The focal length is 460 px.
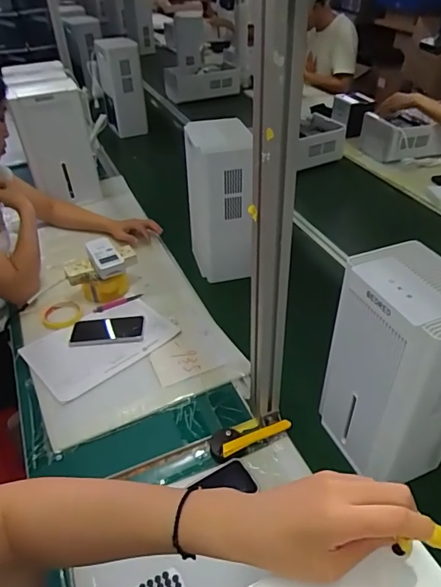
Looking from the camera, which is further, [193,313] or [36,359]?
[193,313]

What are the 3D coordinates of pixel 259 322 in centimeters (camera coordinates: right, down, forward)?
(6.4, 4.8, 75.9)

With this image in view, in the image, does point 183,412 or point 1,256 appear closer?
point 183,412

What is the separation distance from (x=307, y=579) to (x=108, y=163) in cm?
176.8

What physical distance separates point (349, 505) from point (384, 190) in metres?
1.492

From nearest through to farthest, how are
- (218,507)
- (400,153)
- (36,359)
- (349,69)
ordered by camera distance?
1. (218,507)
2. (36,359)
3. (400,153)
4. (349,69)

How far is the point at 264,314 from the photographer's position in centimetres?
74.6

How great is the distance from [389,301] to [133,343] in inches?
23.84

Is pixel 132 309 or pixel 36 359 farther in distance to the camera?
pixel 132 309

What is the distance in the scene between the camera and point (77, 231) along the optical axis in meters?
1.434

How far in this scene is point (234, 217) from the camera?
3.708ft

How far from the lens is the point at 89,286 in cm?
116.0

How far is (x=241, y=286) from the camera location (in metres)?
1.232

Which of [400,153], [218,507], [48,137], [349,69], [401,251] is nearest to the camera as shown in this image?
[218,507]

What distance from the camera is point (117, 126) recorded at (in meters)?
2.224

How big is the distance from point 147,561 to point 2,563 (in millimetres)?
346

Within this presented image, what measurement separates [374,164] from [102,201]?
1025mm

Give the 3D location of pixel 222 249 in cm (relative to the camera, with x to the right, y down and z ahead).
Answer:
(0.5, -11.3, 120.4)

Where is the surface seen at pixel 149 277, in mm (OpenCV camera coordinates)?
(-190, -43, 1249)

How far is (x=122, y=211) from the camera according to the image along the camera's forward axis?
1.613m

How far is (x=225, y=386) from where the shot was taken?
92.4 cm

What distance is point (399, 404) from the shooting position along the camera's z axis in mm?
643

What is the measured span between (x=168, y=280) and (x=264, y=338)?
0.518 metres
